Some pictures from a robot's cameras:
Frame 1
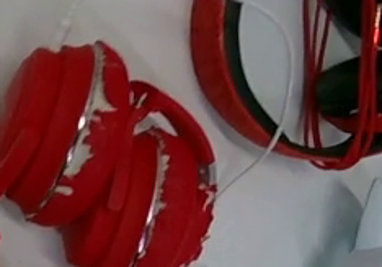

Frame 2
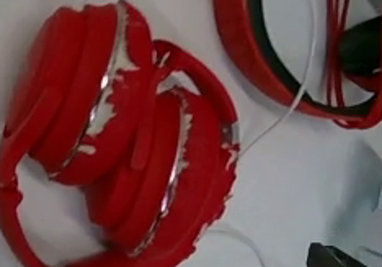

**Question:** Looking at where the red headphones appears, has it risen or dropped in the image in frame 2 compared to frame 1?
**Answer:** risen

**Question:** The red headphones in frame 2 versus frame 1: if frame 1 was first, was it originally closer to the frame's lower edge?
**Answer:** yes

